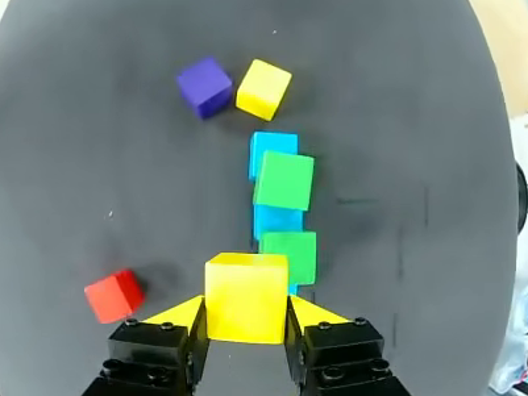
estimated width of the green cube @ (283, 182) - 2.9 centimetres
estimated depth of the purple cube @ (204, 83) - 18.1 centimetres
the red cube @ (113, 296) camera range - 16.7 centimetres
